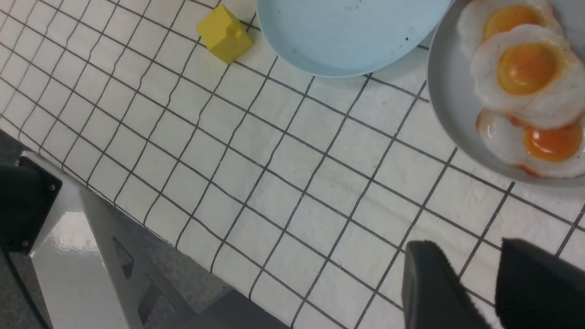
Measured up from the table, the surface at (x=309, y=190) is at 0.0 centimetres.
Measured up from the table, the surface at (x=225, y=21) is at 3.2 centimetres.
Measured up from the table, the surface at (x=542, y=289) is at 23.9 centimetres.
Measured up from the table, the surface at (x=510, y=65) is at 2.2 centimetres.
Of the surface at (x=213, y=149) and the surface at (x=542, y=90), the surface at (x=213, y=149) is lower.
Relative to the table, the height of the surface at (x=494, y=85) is 1.6 centimetres.
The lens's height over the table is 34.9 centimetres.
